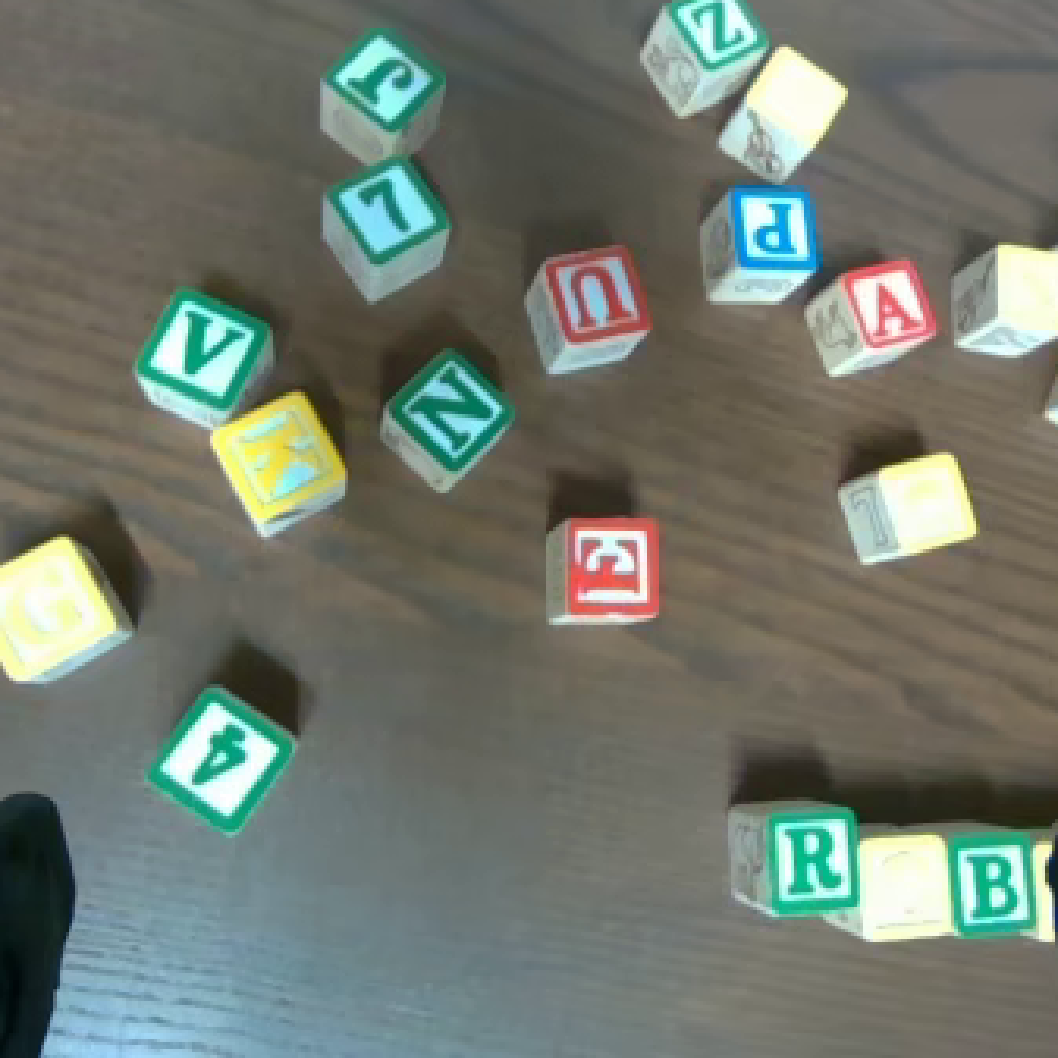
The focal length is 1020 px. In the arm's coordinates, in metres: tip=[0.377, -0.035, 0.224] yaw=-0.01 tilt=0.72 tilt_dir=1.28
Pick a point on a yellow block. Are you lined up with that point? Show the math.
Yellow block: pixel (39, 601)
Spot straight below the gripper: (369, 768)
Error right in the picture ~ -0.092 m
Error up in the picture ~ 0.045 m
Picture right, in the arm's axes = (cos(yaw), sin(yaw)) = (cos(-0.01), sin(-0.01)) = (1.000, -0.010)
Picture up, in the arm's axes = (-sin(yaw), cos(yaw)) = (0.010, 1.000)
Move = error right * picture right + error up * picture up = -0.092 * (1.000, -0.010) + 0.045 * (0.010, 1.000) = (-0.092, 0.046) m
Target = tip + move = (0.377, -0.035) + (-0.092, 0.046) = (0.285, 0.011) m
Distance to move = sqrt((-0.092)**2 + 0.046**2) = 0.103 m
Lined up (within 0.02 m)? 0.103 >= 0.02, so no
